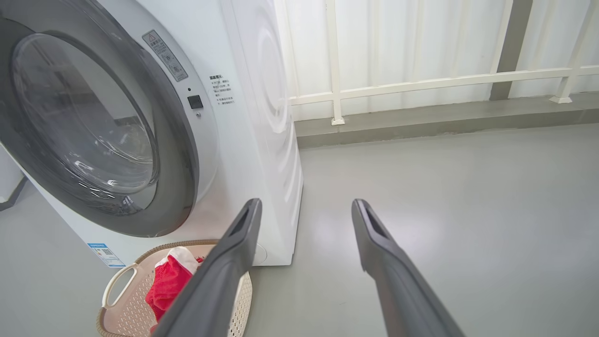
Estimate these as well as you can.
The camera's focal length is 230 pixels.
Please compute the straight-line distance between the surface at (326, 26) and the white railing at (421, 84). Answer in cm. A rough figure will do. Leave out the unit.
58

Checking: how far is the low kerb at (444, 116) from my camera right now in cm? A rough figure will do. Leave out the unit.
120

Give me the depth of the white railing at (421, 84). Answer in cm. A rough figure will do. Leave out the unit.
121

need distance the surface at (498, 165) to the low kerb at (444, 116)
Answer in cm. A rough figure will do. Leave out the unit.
42

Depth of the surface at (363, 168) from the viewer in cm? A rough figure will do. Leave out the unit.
104

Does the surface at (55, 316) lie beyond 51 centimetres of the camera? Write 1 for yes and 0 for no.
1

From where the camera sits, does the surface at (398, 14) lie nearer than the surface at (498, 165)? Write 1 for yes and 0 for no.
0

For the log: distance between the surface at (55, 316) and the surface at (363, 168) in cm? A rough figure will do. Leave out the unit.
119

